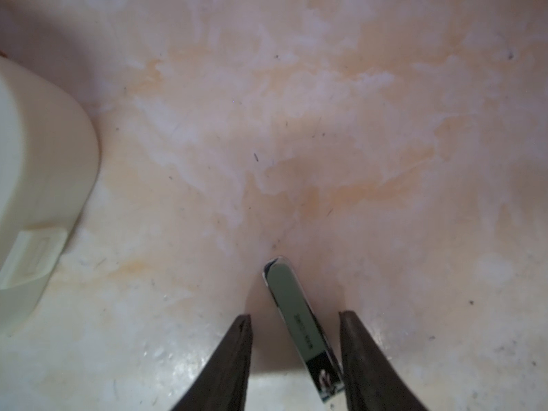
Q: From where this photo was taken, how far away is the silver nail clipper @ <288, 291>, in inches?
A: 3.9in
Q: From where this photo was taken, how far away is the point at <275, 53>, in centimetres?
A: 9.9cm
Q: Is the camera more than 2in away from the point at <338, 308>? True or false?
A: true
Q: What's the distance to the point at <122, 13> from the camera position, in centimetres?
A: 10.1cm
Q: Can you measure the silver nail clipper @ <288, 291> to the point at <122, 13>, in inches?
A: 5.1in
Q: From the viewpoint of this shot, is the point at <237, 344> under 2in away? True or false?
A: false
